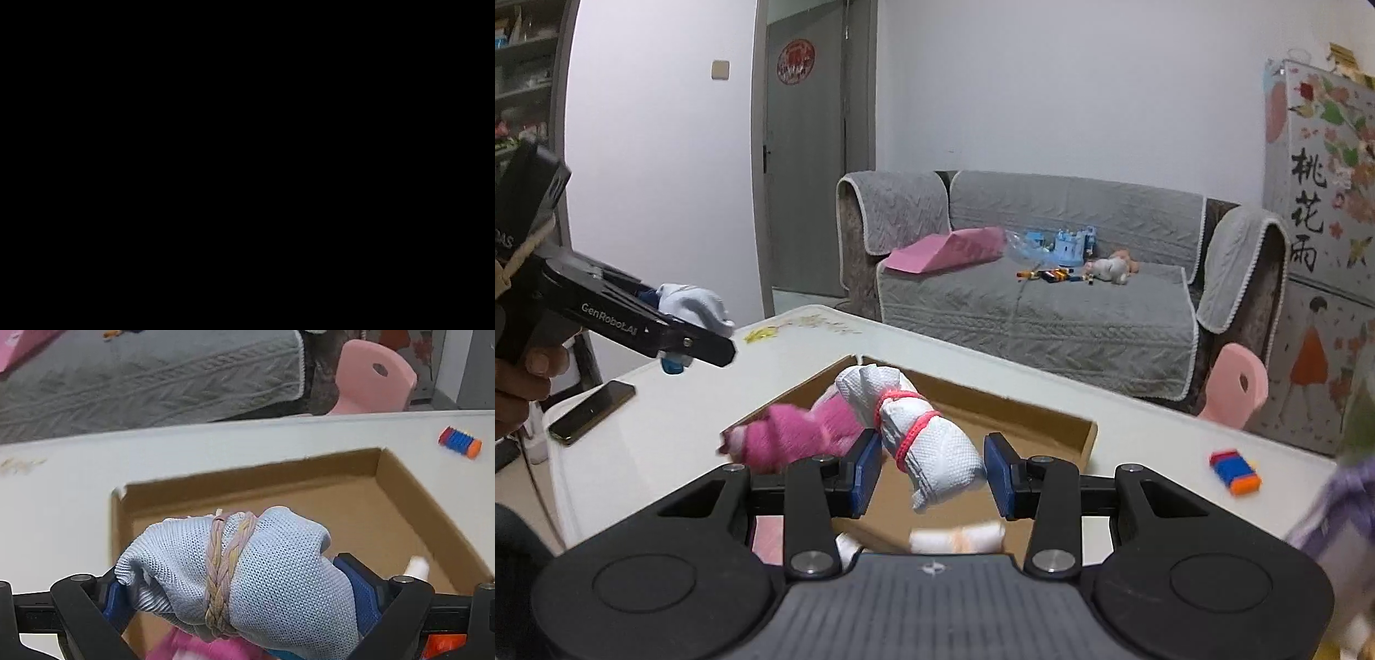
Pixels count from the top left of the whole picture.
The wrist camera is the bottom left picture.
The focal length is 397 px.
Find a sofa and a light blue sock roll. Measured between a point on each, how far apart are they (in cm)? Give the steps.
Sofa: at (141, 348), depth ≈ 113.6 cm
Light blue sock roll: at (242, 580), depth ≈ 10.9 cm
Offset across the image ≈ 51.1 cm
Depth offset = 113.6 - 10.9 = 102.7 cm
Distance = √(offset across the image² + depth offset²) = √(51.1² + 102.7²) = 114.7 cm
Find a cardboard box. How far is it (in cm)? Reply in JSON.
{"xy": [432, 501], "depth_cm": 38.9}
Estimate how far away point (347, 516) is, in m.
0.441
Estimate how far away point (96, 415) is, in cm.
118.4
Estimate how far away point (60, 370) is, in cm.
108.3
